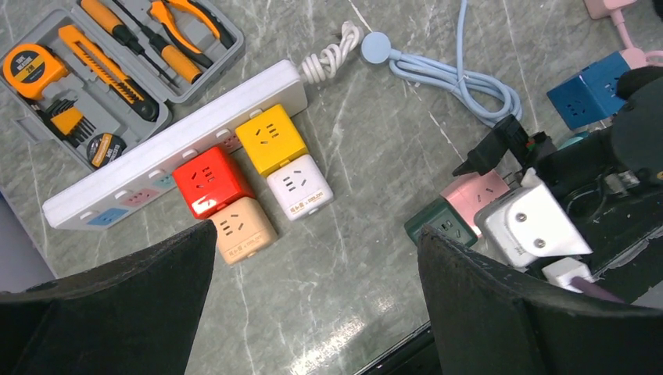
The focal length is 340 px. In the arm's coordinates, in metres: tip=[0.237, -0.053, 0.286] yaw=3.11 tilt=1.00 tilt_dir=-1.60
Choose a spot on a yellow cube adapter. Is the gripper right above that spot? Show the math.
Yellow cube adapter: at (270, 138)
Going straight down, the gripper lands at: (324, 227)
Gap right in the image ≈ -0.060 m
Gap up in the image ≈ 0.095 m
Image right, in the arm's axes = (cos(yaw), sin(yaw)) = (cos(3.11), sin(3.11)) = (-1.000, 0.032)
Image up, in the arm's axes = (-sin(yaw), cos(yaw)) = (-0.032, -1.000)
Move = gap right · image right + gap up · image up = -0.060 · (-1.000, 0.032) + 0.095 · (-0.032, -1.000) = (0.057, -0.097) m
Target = tip + move = (0.237, -0.053) + (0.057, -0.097) = (0.294, -0.150) m
Length of the move = √(0.057² + (-0.097)²) = 0.113 m
Lined up (within 0.02 m)? 0.113 ≥ 0.02, so no
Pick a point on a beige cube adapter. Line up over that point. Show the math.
Beige cube adapter: at (247, 233)
Going straight down, the gripper lands at: (324, 227)
Gap right in the image ≈ -0.082 m
Gap up in the image ≈ -0.008 m
Image right, in the arm's axes = (cos(yaw), sin(yaw)) = (cos(3.11), sin(3.11)) = (-1.000, 0.032)
Image up, in the arm's axes = (-sin(yaw), cos(yaw)) = (-0.032, -1.000)
Move = gap right · image right + gap up · image up = -0.082 · (-1.000, 0.032) + (-0.008) · (-0.032, -1.000) = (0.082, 0.005) m
Target = tip + move = (0.237, -0.053) + (0.082, 0.005) = (0.319, -0.048) m
Length of the move = √(0.082² + 0.005²) = 0.082 m
Lined up before moving (within 0.02 m)? 0.082 ≥ 0.02, so no
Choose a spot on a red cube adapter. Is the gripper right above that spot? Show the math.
Red cube adapter: at (210, 179)
Going straight down, the gripper lands at: (324, 227)
Gap right in the image ≈ -0.123 m
Gap up in the image ≈ 0.050 m
Image right, in the arm's axes = (cos(yaw), sin(yaw)) = (cos(3.11), sin(3.11)) = (-1.000, 0.032)
Image up, in the arm's axes = (-sin(yaw), cos(yaw)) = (-0.032, -1.000)
Move = gap right · image right + gap up · image up = -0.123 · (-1.000, 0.032) + 0.050 · (-0.032, -1.000) = (0.121, -0.054) m
Target = tip + move = (0.237, -0.053) + (0.121, -0.054) = (0.358, -0.107) m
Length of the move = √(0.121² + (-0.054)²) = 0.133 m
Lined up (within 0.02 m)? 0.133 ≥ 0.02, so no
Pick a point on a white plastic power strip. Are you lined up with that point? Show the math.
White plastic power strip: at (132, 181)
Going straight down, the gripper lands at: (324, 227)
Gap right in the image ≈ -0.200 m
Gap up in the image ≈ 0.045 m
Image right, in the arm's axes = (cos(yaw), sin(yaw)) = (cos(3.11), sin(3.11)) = (-1.000, 0.032)
Image up, in the arm's axes = (-sin(yaw), cos(yaw)) = (-0.032, -1.000)
Move = gap right · image right + gap up · image up = -0.200 · (-1.000, 0.032) + 0.045 · (-0.032, -1.000) = (0.199, -0.051) m
Target = tip + move = (0.237, -0.053) + (0.199, -0.051) = (0.436, -0.104) m
Length of the move = √(0.199² + (-0.051)²) = 0.205 m
Lined up (within 0.02 m)? 0.205 ≥ 0.02, so no
